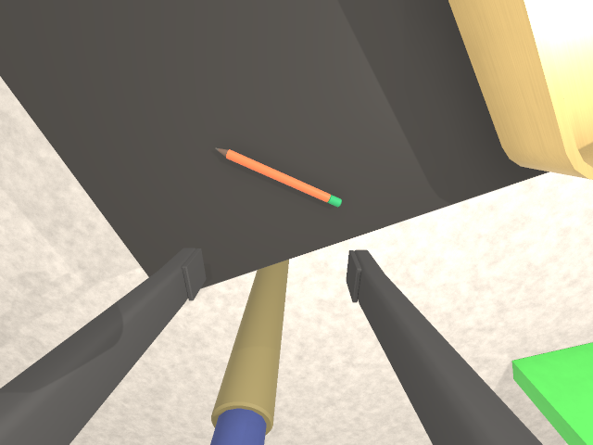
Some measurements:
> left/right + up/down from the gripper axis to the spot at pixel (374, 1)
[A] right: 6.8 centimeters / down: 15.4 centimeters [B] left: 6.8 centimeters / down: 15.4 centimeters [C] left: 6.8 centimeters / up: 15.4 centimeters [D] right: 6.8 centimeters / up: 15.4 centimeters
D
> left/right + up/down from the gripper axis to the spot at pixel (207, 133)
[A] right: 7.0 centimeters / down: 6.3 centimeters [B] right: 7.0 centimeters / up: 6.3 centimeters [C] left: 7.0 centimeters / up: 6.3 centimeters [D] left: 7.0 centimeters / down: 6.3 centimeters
C
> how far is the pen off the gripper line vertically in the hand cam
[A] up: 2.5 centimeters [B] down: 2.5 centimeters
A
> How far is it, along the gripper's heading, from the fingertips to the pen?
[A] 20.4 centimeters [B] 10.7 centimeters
B
